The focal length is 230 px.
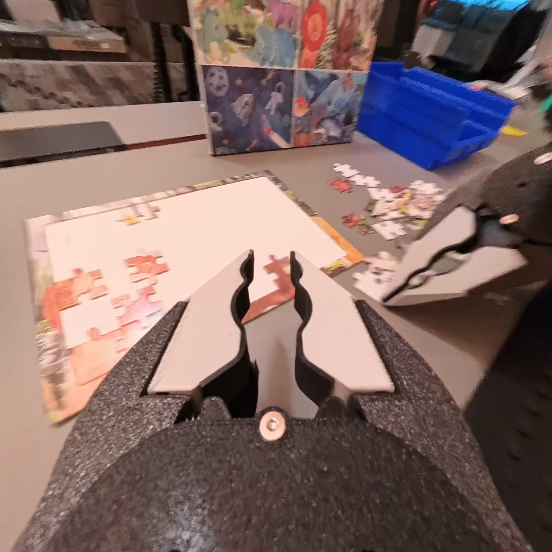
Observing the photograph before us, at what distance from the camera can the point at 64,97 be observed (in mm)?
1957

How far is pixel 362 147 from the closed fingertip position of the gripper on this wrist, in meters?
0.451

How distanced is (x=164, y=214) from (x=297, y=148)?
0.954 ft

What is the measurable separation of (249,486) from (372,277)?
0.247 m

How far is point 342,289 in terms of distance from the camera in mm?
101

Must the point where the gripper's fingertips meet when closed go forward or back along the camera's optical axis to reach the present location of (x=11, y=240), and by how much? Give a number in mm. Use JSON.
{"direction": "forward", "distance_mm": 71}

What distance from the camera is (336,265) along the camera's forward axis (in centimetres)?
26.3

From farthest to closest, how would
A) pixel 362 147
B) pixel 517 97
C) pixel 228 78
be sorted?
1. pixel 517 97
2. pixel 362 147
3. pixel 228 78

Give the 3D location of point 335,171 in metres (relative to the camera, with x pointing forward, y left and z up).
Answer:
(0.400, -0.103, 0.180)

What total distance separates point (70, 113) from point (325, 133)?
45.0 cm

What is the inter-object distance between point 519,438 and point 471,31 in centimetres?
623.2

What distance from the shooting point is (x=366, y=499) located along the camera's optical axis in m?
0.041

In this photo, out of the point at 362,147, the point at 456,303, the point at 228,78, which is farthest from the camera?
the point at 362,147

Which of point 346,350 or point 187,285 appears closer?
point 346,350

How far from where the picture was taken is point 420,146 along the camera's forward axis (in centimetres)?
44.1

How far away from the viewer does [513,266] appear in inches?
6.66

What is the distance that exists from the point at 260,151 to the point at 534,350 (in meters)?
0.435

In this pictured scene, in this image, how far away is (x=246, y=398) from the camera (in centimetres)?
16.9

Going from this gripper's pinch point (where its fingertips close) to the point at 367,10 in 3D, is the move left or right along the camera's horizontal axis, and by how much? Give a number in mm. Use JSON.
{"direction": "right", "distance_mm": 141}

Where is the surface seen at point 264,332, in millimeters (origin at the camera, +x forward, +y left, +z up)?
(202, 10, -49)

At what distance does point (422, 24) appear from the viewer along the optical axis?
11.274 ft

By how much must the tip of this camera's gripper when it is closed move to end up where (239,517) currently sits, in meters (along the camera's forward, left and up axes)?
(-0.113, 0.006, -0.056)

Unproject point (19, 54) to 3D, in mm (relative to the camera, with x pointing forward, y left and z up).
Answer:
(2321, 2572, 2220)

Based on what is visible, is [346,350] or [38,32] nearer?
[346,350]

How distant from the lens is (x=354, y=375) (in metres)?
0.067

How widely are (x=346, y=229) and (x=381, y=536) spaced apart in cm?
29.9

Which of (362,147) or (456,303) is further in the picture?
(362,147)
